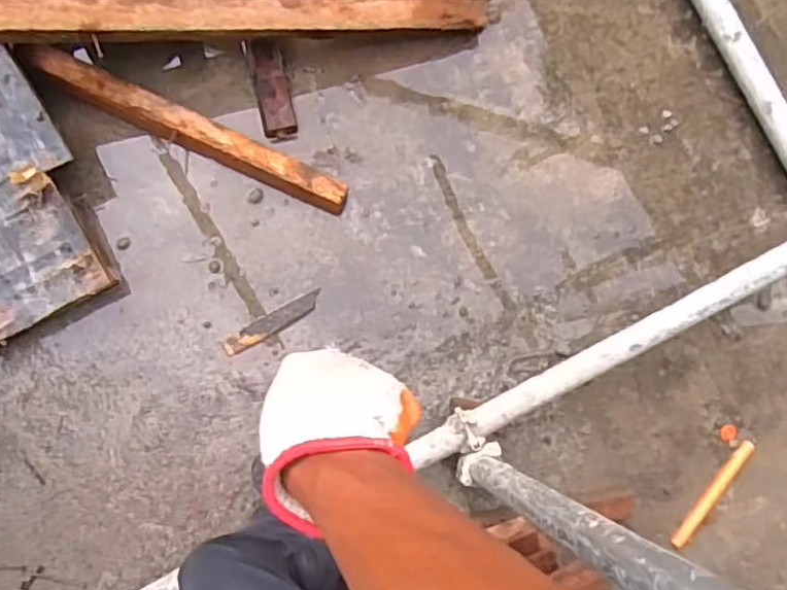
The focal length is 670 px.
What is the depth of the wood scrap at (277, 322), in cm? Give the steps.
Edge pixels: (224, 351), (319, 295)
True span: about 19.7 cm
Span in the image = sqrt((319 - 224)^2 + (351 - 295)^2) = 110 px
Depth = focal length * true span / span in the image = 670 * 19.7 / 110 = 120.0 cm
